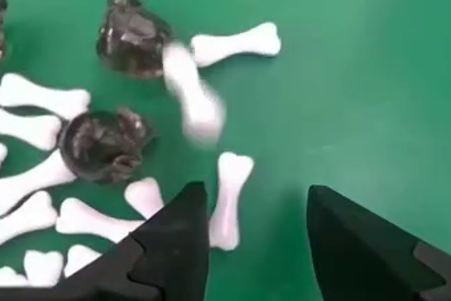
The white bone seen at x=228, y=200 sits 1 cm from the gripper's fingertips.
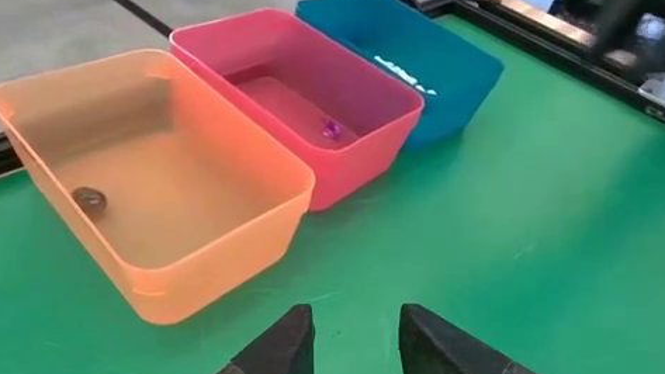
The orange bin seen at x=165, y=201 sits 27 cm from the gripper's fingertips.
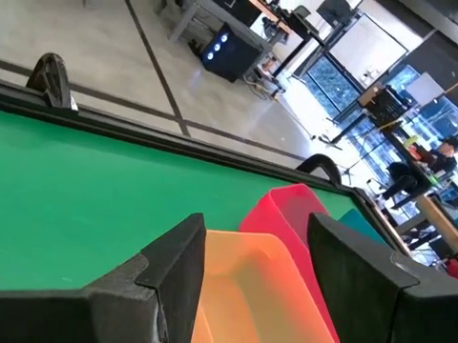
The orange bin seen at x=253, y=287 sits 25 cm from the gripper's fingertips.
